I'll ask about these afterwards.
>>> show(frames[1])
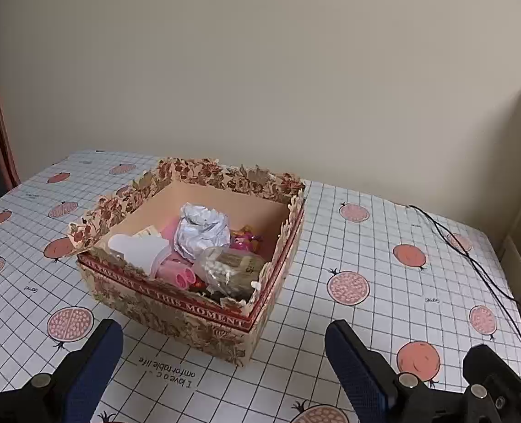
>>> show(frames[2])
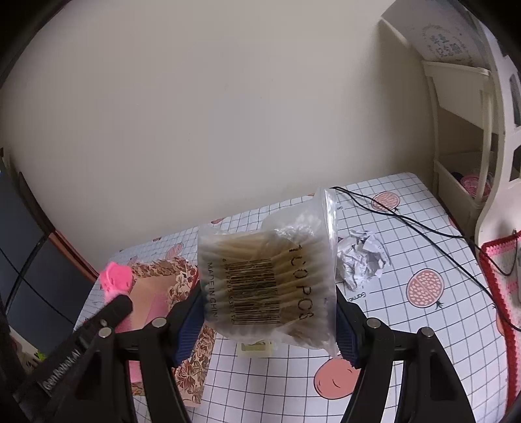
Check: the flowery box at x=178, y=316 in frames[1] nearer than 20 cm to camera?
No.
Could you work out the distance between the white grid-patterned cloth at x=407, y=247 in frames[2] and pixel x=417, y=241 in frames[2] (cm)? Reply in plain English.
About 2.7 cm, straight-line.
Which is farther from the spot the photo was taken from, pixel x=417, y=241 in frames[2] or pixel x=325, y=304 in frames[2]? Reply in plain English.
Pixel x=417, y=241 in frames[2] is further.
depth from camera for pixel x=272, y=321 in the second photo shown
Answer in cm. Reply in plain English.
It's roughly 9.1 cm from the lens.
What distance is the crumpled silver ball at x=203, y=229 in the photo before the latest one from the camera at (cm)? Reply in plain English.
39.0 cm or so.
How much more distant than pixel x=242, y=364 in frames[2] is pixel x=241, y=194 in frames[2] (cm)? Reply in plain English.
Around 30.8 cm deeper.
